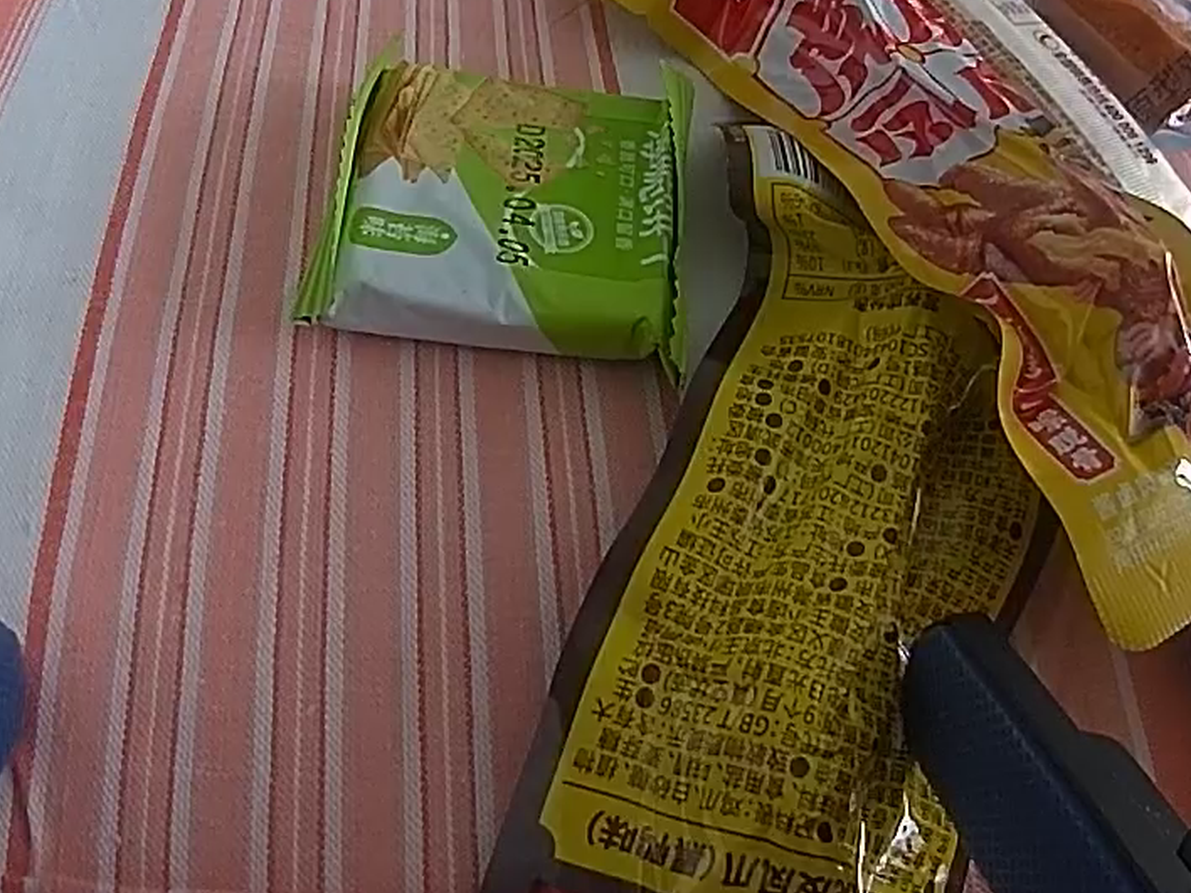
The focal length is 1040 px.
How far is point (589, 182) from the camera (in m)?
0.153
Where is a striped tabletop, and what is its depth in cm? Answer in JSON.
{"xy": [177, 212], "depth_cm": 15.5}
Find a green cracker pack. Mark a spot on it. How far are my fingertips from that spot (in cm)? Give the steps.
Where the fingertips would meet: pixel (452, 595), depth: about 13.1 cm
Green cracker pack: pixel (513, 221), depth: about 14.7 cm
Forward = object depth - fingertip depth = 14.7 - 13.1 = 1.6 cm
Right of the fingertips: about 0.9 cm
Down from the fingertips: about -5.0 cm
Straight-line distance = sqrt(forward^2 + right^2 + down^2) = sqrt(1.6^2 + 0.9^2 + (-5.0)^2) = 5.3 cm
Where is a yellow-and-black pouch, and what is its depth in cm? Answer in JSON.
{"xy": [799, 649], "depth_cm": 10.8}
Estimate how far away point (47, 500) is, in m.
0.125
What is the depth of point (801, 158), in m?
0.158
